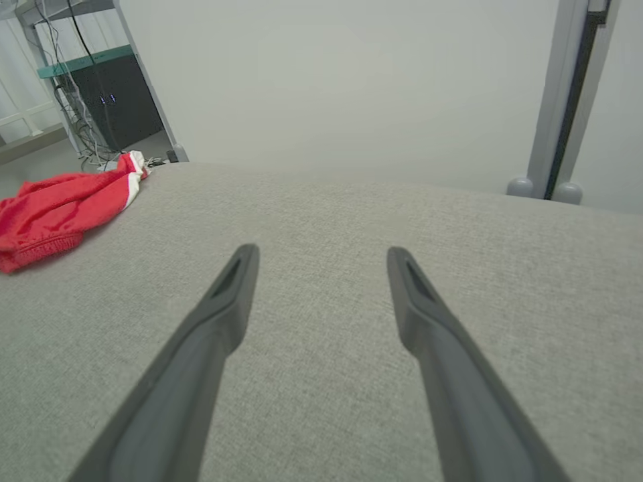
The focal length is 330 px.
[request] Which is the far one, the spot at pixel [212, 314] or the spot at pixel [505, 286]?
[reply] The spot at pixel [505, 286].
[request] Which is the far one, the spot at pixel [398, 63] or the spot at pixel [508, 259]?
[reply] The spot at pixel [398, 63].
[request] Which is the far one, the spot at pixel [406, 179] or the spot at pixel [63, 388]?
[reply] The spot at pixel [406, 179].
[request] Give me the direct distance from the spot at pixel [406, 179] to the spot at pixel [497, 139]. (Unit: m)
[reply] 0.186 m.
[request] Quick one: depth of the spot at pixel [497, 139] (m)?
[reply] 0.539 m.
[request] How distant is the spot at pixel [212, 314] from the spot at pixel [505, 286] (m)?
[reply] 0.201 m.
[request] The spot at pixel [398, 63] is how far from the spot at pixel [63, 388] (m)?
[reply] 0.610 m.
